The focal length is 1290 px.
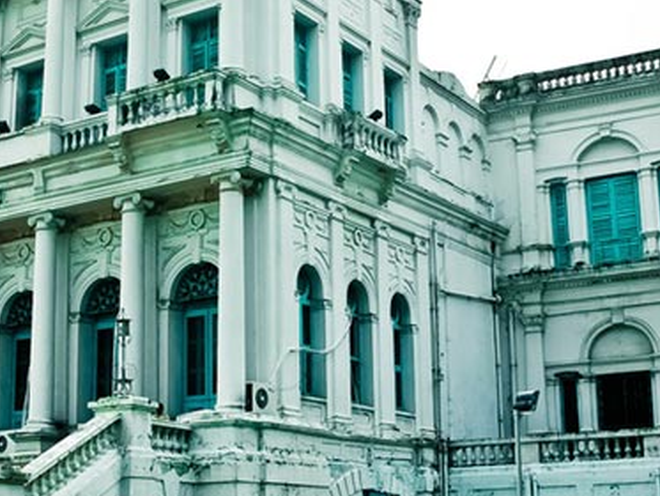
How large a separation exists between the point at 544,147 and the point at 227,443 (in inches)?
688

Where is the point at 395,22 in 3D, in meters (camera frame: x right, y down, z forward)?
(1.71, -5.93, 34.17)

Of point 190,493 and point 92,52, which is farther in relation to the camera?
point 92,52

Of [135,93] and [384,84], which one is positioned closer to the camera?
[135,93]

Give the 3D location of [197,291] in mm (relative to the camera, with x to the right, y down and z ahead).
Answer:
(-2910, 950, 28214)

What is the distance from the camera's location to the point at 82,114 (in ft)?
101

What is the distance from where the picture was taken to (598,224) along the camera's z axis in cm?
3790

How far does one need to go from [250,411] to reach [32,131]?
8895mm

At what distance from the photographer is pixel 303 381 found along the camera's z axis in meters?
27.8

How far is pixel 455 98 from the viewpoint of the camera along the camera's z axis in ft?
123

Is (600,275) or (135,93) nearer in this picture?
(135,93)

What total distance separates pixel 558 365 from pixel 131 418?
16442mm

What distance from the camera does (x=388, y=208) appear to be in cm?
3150

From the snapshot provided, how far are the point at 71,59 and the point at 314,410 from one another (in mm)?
10498

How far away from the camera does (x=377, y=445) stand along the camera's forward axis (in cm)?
2950

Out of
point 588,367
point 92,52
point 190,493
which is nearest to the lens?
point 190,493

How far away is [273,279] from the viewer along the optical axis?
87.3 ft

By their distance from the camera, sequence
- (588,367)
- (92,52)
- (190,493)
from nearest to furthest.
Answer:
1. (190,493)
2. (92,52)
3. (588,367)

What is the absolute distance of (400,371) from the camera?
31.8m

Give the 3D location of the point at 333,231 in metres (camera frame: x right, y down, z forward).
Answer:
(0.07, -0.38, 29.00)

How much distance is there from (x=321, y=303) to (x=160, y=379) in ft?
12.8

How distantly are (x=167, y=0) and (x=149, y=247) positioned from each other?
593cm

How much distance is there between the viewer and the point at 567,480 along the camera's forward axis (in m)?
30.8
